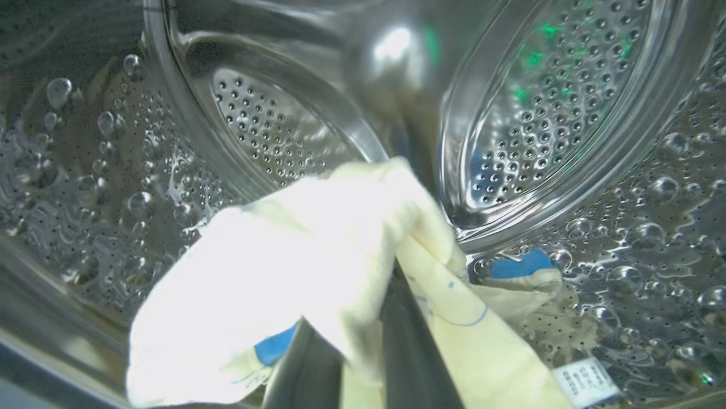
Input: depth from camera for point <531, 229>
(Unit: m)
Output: 0.321 m
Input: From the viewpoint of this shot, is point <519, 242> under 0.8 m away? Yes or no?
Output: yes
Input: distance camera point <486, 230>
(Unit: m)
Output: 0.357 m
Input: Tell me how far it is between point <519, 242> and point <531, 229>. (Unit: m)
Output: 0.020 m
